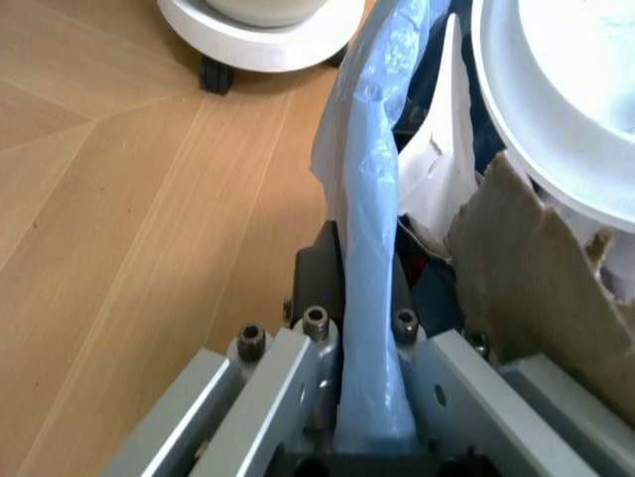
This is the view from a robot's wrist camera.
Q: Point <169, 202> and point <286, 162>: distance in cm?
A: 19.2
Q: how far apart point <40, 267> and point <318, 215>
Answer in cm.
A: 39.1
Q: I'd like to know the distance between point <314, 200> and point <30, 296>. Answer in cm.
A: 40.0
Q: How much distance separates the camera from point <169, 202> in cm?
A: 48.9
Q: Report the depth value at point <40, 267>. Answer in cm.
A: 42.7
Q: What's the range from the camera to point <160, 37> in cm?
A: 60.7
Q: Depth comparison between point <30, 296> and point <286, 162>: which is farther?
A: point <286, 162>
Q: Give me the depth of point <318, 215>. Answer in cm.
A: 51.9
